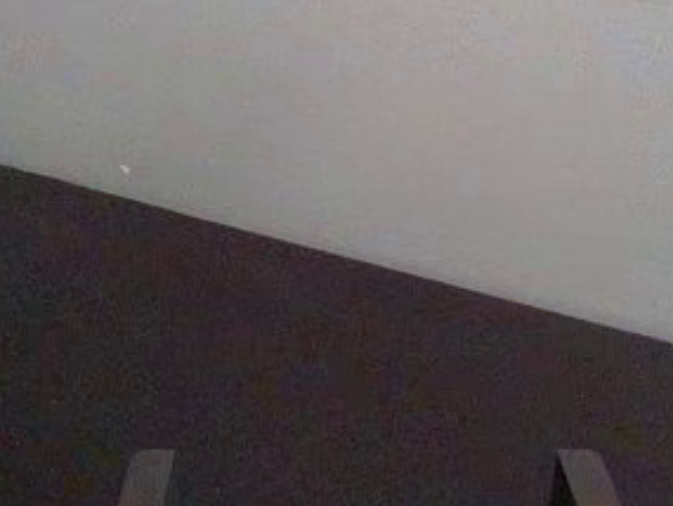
The 3D distance between the point at (216, 34) and the point at (237, 107) comes to 3.5 cm.
The 3D distance between the point at (549, 459) and the point at (128, 398) comes to 15.0 cm.
The 3D distance between the point at (24, 464) and the point at (539, 502) comes to 16.9 cm.
Relative to the camera, the point at (216, 34) sits at a depth of 40.7 cm.
Ranking the point at (24, 464) and the point at (237, 107) by depth, the farther comes out as the point at (237, 107).
From the camera's viewpoint, the farther of the point at (539, 502) and the point at (501, 34) is the point at (501, 34).
